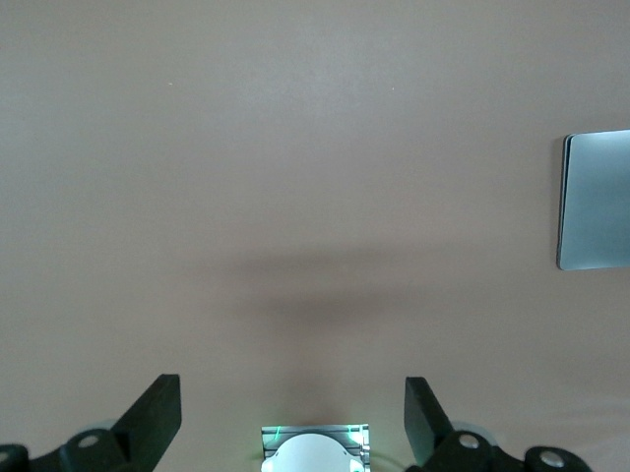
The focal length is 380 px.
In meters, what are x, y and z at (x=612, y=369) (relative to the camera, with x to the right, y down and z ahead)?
(0.498, 0.218, 0.639)

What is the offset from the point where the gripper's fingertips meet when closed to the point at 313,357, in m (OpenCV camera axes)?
(0.003, 0.139, 0.489)

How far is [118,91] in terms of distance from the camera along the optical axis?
567 millimetres

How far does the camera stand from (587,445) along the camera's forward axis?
2.205ft

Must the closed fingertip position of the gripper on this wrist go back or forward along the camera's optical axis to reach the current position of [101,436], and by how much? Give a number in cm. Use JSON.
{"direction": "back", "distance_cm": 5.8}

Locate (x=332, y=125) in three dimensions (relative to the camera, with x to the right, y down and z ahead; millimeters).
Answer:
(21, -172, 568)

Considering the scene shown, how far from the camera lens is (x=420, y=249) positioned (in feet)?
1.986

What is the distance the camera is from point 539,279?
0.610 meters

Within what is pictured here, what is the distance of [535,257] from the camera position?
60.2cm

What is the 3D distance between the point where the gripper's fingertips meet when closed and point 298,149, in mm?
459

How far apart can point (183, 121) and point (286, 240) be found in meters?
0.239

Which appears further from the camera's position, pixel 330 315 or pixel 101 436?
pixel 330 315

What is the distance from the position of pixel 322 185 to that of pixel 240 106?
16.9 cm

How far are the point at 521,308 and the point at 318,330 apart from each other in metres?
0.335

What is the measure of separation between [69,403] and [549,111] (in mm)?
942

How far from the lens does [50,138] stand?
23.06 inches

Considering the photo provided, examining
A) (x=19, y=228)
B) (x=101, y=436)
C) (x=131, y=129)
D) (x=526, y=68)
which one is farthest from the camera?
(x=19, y=228)

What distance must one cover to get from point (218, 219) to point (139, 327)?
241mm

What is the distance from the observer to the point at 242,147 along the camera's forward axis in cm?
58.0

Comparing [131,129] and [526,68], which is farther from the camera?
[131,129]

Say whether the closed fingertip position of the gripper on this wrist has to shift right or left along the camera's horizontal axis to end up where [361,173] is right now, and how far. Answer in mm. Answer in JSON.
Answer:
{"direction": "right", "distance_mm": 77}

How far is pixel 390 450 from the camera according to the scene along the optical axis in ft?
2.262

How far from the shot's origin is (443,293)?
2.035ft

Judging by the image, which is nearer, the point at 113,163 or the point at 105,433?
the point at 105,433

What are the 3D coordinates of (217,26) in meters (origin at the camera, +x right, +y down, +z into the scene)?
(-0.145, -0.308, 0.543)

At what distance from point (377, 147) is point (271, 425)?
517 millimetres

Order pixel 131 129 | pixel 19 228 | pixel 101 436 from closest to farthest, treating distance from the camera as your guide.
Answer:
pixel 101 436
pixel 131 129
pixel 19 228
